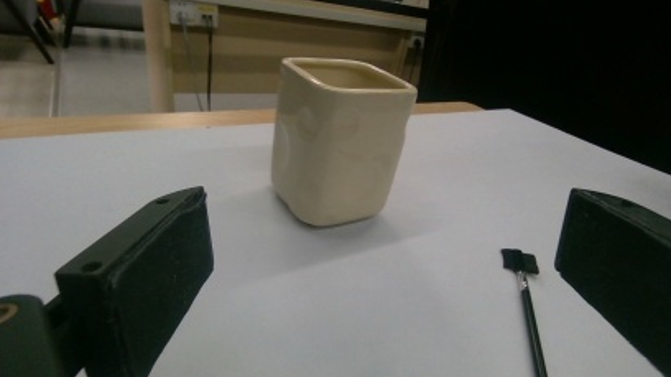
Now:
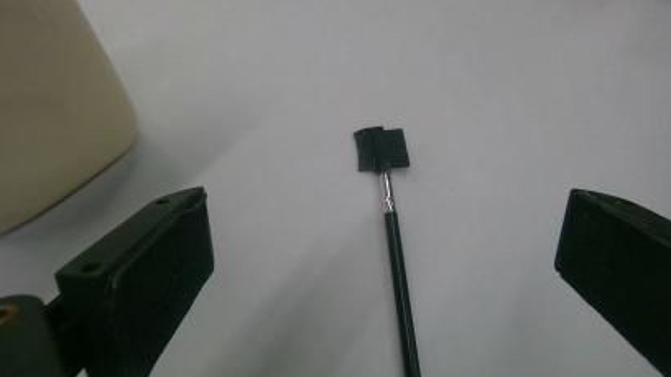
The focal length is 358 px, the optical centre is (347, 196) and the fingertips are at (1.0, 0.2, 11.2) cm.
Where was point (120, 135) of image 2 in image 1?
[376, 206]
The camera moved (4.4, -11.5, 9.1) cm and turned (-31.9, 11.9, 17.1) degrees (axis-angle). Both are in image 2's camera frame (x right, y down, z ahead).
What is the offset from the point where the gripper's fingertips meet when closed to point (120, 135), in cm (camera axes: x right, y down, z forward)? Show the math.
Match in image 1: (376, 206)
Lens distortion: small
With the camera's turn undone = (376, 206) rotated by (31.9, -11.9, -17.1) degrees = (267, -10)
Parallax in x = 267 − 120 = 147 px
Pixels from centre = 267 − 347 = -80 px
Depth = (focal length × move right − pixels from centre × move ahead) ÷ parallax = (358 × 4.4 − (-80) × 9.1) ÷ 147 = (1575.2 − (-728)) ÷ 147 = 2303.2 ÷ 147 = 15.7 cm
Right of the camera = (x − centre x) × depth ÷ focal length = (120 − 347) × 15.7 ÷ 358 = -10.0 cm
Down from the camera = (y − centre y) × depth ÷ focal length = (135 − 196) × 15.7 ÷ 358 = -2.7 cm
From the fingertips = (right, down, depth) − fingertips = (-10.0, -2.7, 15.7) − (1.0, 0.2, 11.2) = (-11.0, -2.9, 4.5) cm
Between the fingers? no
